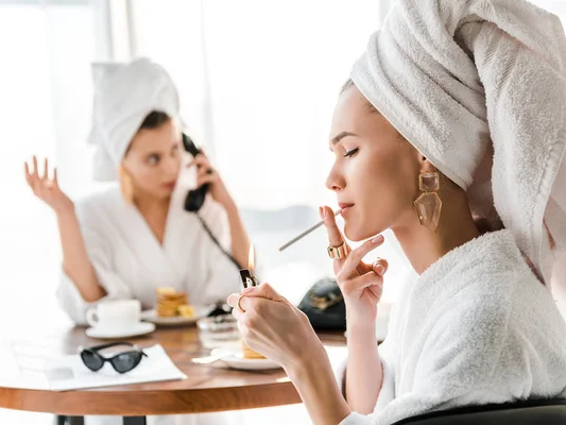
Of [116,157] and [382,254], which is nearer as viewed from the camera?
[116,157]

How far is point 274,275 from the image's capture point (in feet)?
10.2

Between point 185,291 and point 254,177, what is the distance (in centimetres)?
57

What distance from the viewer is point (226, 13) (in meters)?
2.94

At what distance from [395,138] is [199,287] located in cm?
152

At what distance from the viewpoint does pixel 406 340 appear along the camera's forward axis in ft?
4.21

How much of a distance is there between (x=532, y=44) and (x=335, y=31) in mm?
1931

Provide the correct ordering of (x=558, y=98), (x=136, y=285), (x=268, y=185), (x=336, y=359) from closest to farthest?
1. (x=558, y=98)
2. (x=336, y=359)
3. (x=136, y=285)
4. (x=268, y=185)

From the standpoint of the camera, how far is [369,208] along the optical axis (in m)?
1.28

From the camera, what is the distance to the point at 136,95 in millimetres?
2725

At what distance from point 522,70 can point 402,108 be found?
175 mm

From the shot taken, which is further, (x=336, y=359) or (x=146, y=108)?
(x=146, y=108)

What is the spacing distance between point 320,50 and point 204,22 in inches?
16.8

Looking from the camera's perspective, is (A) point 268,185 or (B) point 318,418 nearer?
(B) point 318,418

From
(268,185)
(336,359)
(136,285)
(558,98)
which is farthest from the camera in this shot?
(268,185)

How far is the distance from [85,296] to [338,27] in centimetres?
135

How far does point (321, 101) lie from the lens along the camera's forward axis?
3.04 m

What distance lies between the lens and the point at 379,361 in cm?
148

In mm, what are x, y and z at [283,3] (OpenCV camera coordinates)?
(0, -742, 2957)

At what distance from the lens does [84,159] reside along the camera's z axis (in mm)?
2840

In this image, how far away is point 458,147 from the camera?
3.90ft

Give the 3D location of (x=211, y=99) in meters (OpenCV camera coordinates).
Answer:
(-0.25, -0.40, 2.96)

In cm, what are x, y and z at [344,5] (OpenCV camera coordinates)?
(22, -75, 303)
